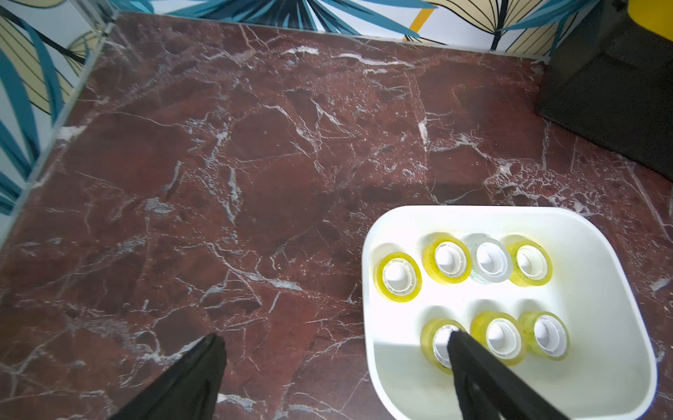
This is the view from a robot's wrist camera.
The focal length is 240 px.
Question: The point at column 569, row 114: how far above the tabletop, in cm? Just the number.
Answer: 2.5

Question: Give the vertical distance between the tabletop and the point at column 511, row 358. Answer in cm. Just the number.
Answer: 1.9

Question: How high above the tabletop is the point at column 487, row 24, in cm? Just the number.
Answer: 1.9

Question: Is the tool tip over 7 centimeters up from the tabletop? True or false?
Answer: True

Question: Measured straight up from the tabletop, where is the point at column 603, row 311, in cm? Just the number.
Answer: 4.4

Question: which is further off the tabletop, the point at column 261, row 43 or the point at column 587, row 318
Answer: point at column 587, row 318

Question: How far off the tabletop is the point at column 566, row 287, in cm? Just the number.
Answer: 1.8

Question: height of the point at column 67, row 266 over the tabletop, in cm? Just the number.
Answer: 0.0

